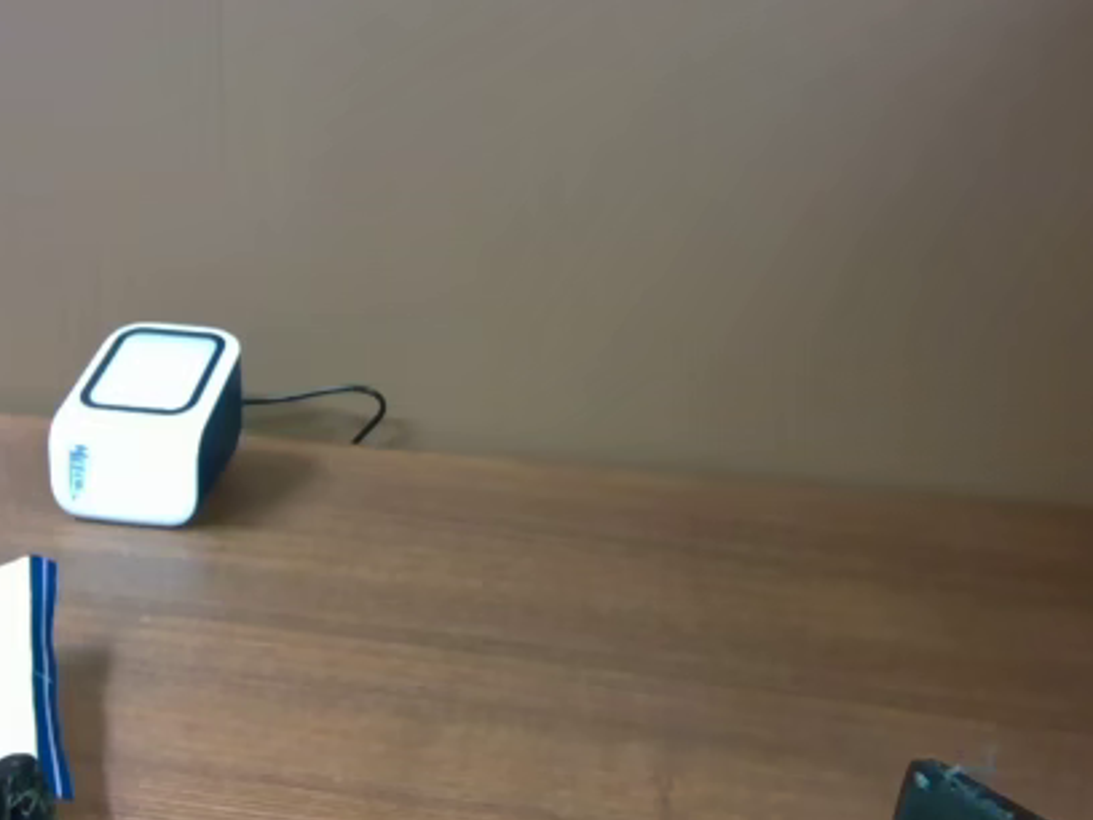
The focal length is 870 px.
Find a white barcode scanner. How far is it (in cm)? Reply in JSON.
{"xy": [146, 430], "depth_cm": 49.3}
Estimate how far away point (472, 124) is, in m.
0.547
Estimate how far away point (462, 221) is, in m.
0.573
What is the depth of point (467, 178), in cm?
56.2
